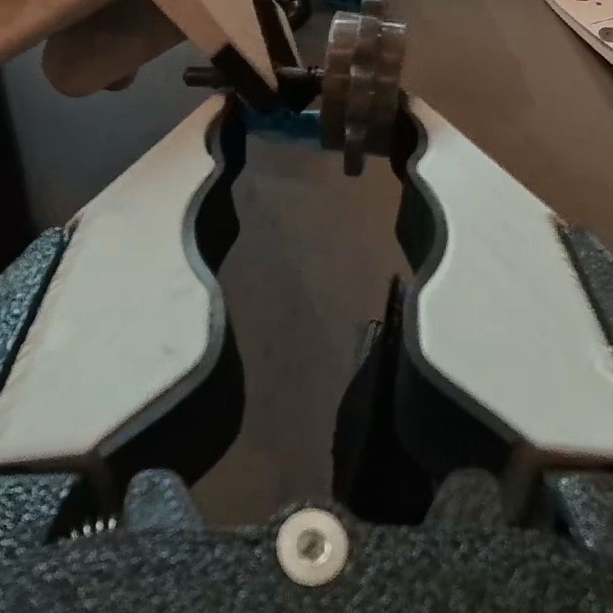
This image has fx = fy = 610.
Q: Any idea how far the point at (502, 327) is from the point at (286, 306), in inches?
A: The distance is about 5.9 in.
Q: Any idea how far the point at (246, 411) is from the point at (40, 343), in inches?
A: The distance is about 5.4 in.
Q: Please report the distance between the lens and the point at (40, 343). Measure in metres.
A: 0.078 m from the camera.
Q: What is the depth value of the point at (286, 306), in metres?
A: The camera is 0.225 m from the point at (286, 306).
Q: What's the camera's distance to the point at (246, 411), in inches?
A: Its depth is about 8.3 in.
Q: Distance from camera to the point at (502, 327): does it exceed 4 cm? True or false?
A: true
